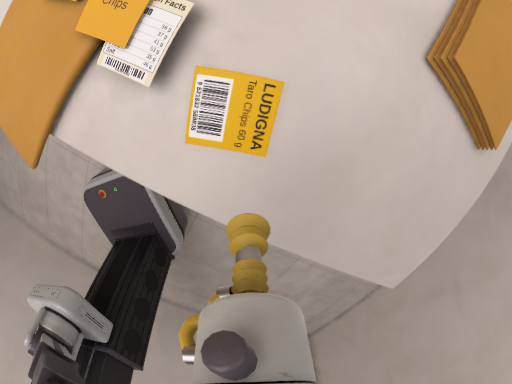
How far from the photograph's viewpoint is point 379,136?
0.359m

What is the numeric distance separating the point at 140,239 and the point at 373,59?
1.194 metres

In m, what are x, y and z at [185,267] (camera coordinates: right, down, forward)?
(-0.542, 0.581, 1.572)

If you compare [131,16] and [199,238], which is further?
[199,238]

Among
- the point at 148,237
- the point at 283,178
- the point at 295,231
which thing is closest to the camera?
the point at 283,178

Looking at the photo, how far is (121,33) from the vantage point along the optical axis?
0.219 metres

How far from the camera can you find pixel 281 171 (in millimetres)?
389

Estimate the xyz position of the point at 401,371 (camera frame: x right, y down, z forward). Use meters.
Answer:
(1.233, 1.521, 1.131)

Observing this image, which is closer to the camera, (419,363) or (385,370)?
(419,363)

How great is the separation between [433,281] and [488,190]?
3.098 ft

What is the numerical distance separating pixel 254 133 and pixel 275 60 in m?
0.123

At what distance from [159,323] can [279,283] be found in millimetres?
1129

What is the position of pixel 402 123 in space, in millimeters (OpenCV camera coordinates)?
(282, -132, 346)

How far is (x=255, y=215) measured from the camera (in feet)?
0.383

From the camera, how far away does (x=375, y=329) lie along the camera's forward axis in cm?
162.9

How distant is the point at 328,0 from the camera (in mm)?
240

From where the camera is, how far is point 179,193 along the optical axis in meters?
0.402

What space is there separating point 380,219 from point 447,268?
5.487ft

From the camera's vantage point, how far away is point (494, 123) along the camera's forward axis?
0.290 metres

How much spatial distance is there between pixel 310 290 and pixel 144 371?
1.579 m

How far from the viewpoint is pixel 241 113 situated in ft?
1.091

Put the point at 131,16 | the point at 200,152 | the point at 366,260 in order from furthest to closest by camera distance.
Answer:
the point at 366,260 → the point at 200,152 → the point at 131,16

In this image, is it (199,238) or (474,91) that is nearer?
(474,91)
